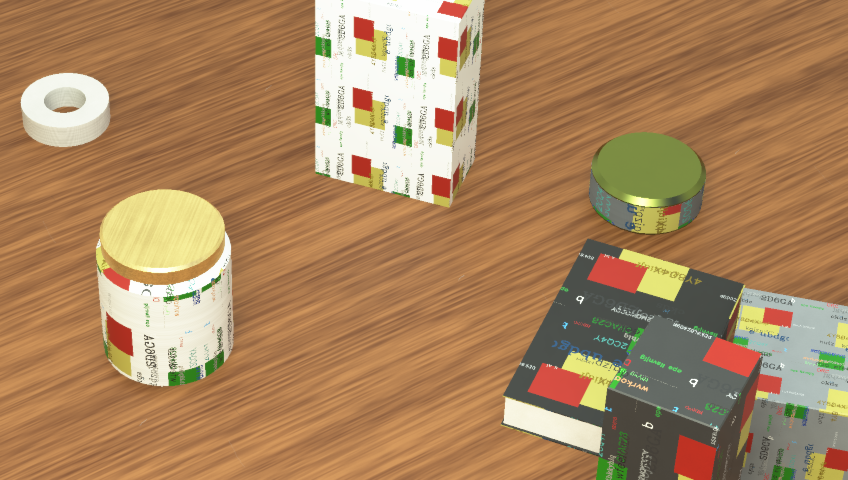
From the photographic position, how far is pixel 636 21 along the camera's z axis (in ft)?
6.158

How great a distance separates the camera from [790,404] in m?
1.446

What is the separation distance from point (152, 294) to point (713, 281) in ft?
1.307

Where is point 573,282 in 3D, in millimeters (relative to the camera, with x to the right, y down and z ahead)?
(105, 30, 1597)

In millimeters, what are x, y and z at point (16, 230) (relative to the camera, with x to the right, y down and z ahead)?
(-297, -7, 1662)

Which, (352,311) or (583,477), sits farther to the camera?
(352,311)

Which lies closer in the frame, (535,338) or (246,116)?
(535,338)

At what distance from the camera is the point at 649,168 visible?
1682 mm

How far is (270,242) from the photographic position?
166.1 centimetres

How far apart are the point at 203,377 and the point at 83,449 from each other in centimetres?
9.8

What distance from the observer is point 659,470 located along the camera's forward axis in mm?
1279

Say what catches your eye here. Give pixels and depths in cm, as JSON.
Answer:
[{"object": "jar", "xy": [165, 288], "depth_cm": 148.5}, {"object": "book", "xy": [604, 337], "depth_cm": 155.7}]

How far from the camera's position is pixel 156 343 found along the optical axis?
4.966 ft

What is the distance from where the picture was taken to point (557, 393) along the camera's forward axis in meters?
1.516

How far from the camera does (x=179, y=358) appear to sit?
1525 millimetres

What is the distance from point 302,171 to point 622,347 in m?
0.310

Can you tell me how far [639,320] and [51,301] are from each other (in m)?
0.413

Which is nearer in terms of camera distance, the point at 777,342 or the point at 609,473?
the point at 609,473
